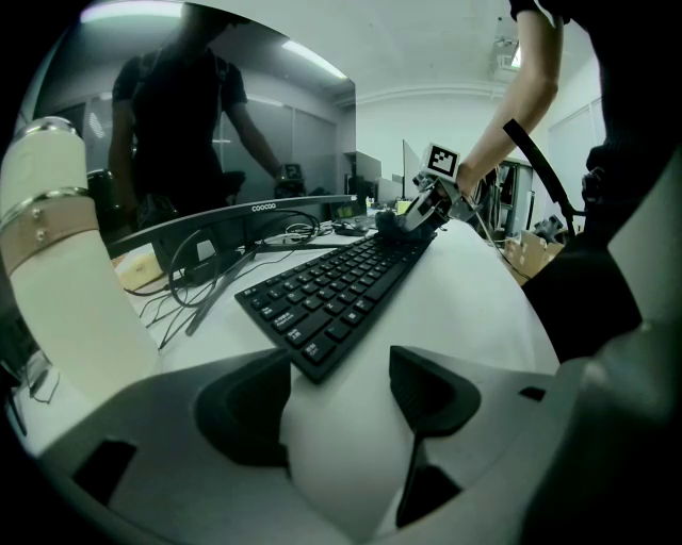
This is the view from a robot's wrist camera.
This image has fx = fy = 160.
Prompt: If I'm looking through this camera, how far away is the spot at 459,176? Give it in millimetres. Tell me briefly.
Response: Maybe 244 mm.

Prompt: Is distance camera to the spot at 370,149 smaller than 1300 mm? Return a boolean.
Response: false

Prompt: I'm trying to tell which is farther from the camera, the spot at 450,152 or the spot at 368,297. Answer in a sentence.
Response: That would be the spot at 450,152.

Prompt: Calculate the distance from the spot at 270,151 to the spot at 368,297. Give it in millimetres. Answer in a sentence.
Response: It comes to 277 mm.

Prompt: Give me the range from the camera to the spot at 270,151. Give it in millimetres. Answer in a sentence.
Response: That's 220 mm.

